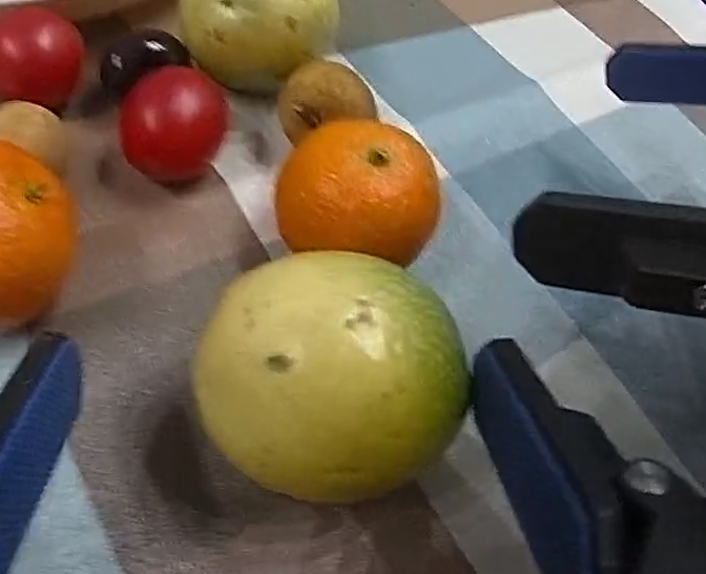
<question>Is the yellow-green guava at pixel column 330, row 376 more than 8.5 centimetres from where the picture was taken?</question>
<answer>Yes.</answer>
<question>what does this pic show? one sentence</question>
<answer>A gripper reaching around a yellow-green fruit on a checked cloth, with other assorted round produce nearby.</answer>
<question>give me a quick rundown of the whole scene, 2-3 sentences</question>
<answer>A gripper with blue and black fingers is positioned around a large yellow-green fruit on a checked cloth. Behind it are two orange citrus fruits, two shiny red round items, a couple of small brownish round ones, a dark glossy one and another pale green-yellow fruit. The cloth has blue, brown, grey and white patches.</answer>
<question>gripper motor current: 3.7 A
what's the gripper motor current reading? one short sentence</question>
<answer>The gripper motor current is 3.7 A.</answer>
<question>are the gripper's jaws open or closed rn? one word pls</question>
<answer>Open</answer>
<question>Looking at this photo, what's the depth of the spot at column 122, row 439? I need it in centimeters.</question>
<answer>16.1 centimetres.</answer>
